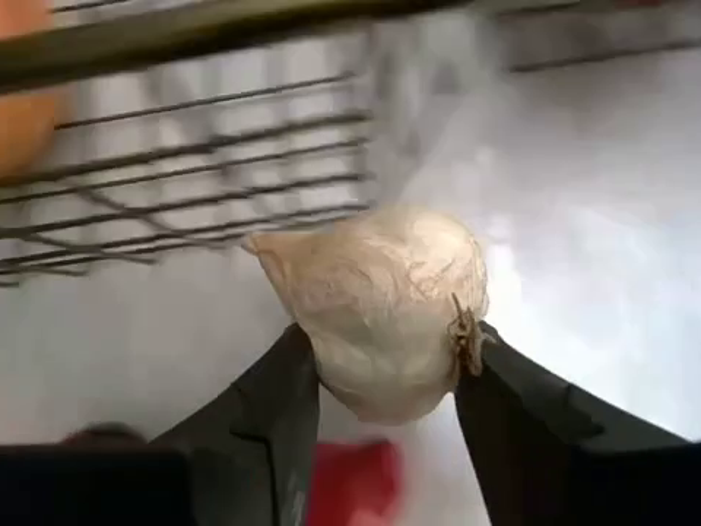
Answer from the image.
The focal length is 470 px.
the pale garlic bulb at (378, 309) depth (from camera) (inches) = 3.6
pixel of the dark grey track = no dark grey track visible
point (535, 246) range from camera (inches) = 6.6
